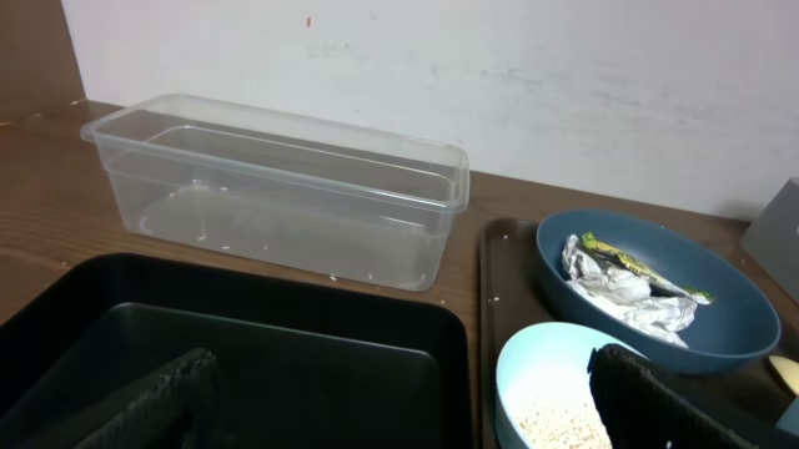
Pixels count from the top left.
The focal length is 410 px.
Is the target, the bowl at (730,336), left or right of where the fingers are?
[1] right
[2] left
[1] right
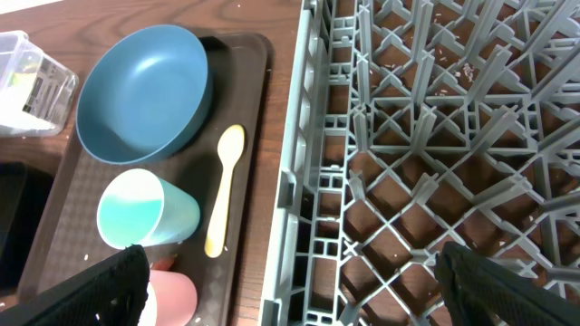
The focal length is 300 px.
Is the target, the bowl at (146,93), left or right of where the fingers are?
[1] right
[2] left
[2] left
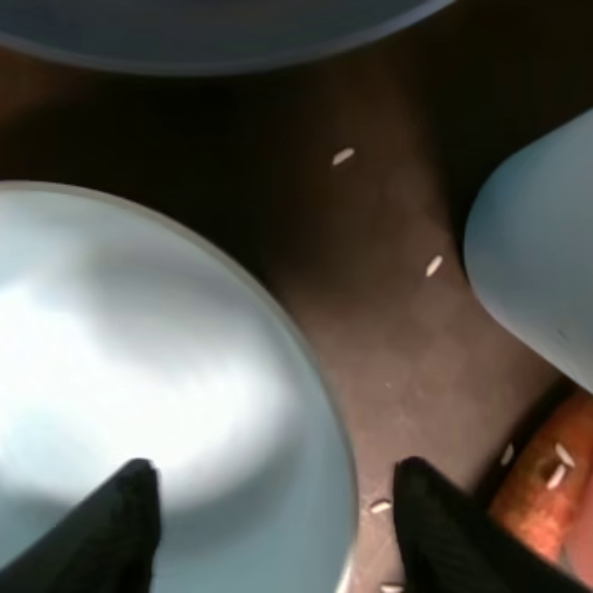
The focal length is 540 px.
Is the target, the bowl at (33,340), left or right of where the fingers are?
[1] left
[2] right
[1] left
